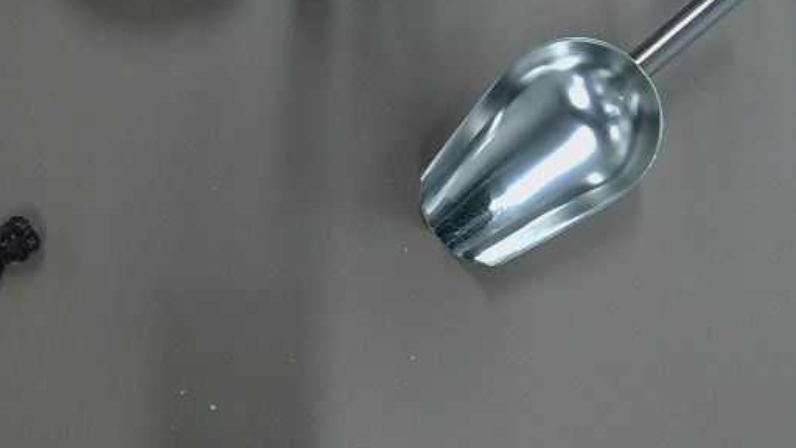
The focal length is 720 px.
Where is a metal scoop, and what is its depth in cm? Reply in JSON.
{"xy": [562, 137], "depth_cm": 42.0}
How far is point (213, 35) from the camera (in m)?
0.45
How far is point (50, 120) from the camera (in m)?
0.44
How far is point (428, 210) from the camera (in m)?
0.43
